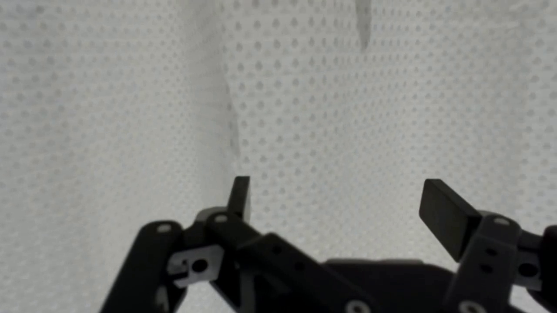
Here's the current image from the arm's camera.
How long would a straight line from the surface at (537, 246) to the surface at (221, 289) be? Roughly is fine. 11 cm
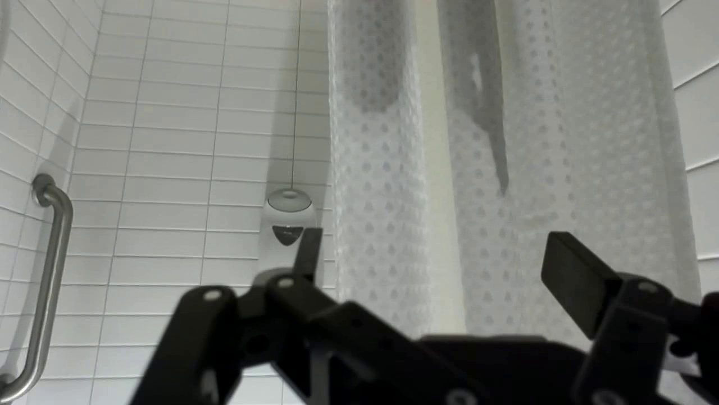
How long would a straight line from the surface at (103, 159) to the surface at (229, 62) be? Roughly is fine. 45 cm
